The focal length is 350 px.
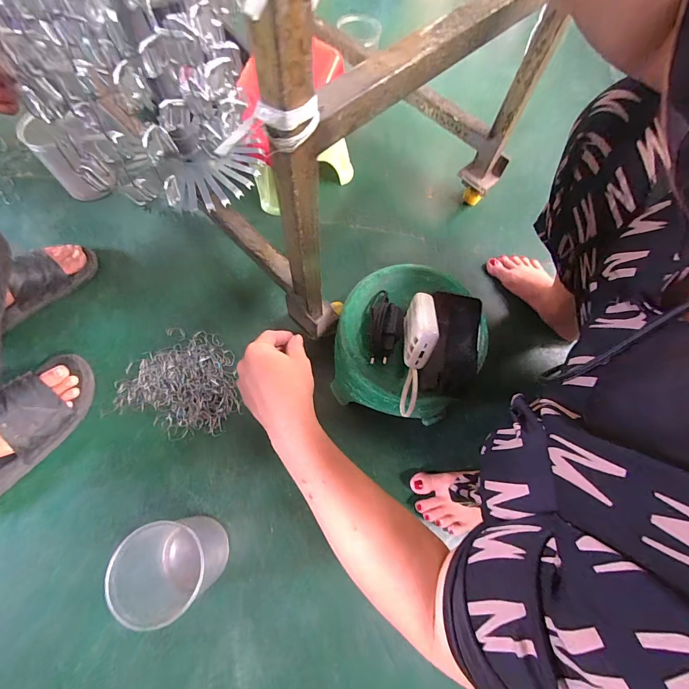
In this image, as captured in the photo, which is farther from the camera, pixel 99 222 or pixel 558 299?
pixel 99 222

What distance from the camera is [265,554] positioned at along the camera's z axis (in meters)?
0.52

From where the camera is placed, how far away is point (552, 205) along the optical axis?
462 mm

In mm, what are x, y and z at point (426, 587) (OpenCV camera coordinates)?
(61, 181, 258)

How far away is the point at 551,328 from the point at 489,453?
0.49m

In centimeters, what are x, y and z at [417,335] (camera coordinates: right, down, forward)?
(8.7, -1.0, 41.6)

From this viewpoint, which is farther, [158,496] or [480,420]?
[480,420]

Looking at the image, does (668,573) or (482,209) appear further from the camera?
(482,209)

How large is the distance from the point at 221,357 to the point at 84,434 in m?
0.25

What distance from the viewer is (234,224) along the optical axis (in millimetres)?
541

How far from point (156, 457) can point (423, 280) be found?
0.51 m

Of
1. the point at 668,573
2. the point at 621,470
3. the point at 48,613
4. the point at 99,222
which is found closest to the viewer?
the point at 668,573

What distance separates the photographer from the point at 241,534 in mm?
525

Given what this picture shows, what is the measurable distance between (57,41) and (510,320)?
72.4 cm

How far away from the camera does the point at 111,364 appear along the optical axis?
613mm

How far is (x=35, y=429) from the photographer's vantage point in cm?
52.7

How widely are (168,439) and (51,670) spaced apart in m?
0.32

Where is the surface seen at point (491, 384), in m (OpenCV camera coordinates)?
(0.268, 0.073, 0.634)

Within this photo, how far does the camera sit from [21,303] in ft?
2.00

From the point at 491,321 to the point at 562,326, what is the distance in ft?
0.41

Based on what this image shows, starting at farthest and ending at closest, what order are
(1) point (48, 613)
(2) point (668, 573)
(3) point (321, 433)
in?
1. (1) point (48, 613)
2. (3) point (321, 433)
3. (2) point (668, 573)

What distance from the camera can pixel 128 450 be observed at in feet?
1.86

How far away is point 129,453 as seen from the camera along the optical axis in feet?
1.86
